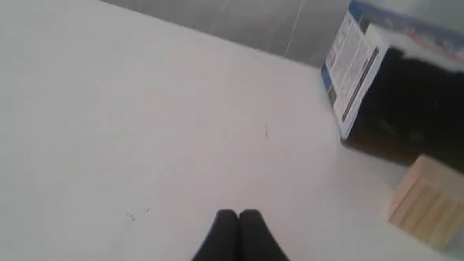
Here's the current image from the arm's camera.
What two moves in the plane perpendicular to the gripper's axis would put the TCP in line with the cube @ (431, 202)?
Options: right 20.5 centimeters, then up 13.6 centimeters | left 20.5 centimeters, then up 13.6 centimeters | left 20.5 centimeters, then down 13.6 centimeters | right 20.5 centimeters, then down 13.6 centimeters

right 20.5 centimeters, then down 13.6 centimeters

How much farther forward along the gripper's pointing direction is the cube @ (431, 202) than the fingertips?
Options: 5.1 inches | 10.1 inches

10.1 inches

